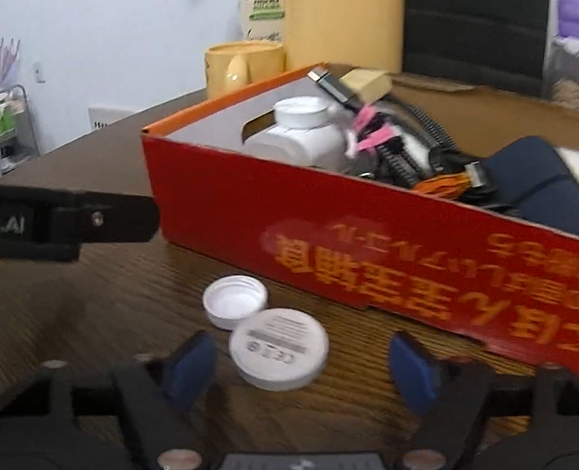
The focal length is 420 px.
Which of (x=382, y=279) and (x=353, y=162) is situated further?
(x=353, y=162)

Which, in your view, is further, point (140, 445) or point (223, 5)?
point (223, 5)

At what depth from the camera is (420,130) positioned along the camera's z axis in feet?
0.850

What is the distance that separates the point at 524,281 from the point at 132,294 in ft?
0.613

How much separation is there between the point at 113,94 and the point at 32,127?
73.3cm

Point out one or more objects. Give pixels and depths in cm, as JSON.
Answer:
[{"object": "flat white jar", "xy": [278, 346], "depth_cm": 16.6}, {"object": "navy pouch", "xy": [549, 184], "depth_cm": 18.3}, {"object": "red cardboard box", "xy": [414, 240], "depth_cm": 15.4}, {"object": "upturned cap", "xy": [234, 299], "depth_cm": 19.3}]

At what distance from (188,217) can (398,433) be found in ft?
0.499

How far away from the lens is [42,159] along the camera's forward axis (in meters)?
0.398

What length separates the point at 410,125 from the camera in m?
0.256

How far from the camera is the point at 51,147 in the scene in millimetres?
1476

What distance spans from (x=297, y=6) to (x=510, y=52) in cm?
25.9

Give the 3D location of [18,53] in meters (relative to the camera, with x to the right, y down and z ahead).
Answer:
(-1.143, -0.760, 1.344)

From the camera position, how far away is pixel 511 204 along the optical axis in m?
0.196

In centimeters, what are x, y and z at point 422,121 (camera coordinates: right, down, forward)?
(8.8, -7.5, 25.8)

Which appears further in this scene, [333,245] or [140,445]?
[333,245]

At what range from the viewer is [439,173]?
20.7 centimetres

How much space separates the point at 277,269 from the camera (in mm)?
206

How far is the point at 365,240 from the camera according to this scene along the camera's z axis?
166 millimetres
